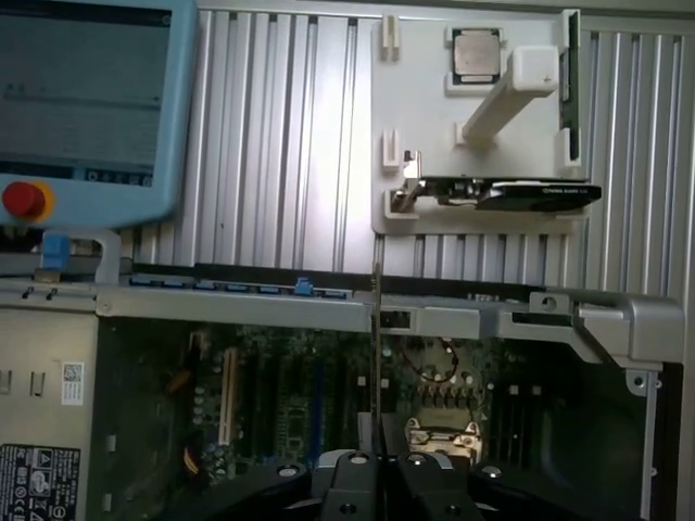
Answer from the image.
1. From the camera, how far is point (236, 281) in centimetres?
40.1 centimetres.
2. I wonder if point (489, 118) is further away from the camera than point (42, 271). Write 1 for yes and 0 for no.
1
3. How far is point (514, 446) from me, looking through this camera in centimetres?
39.1 centimetres.
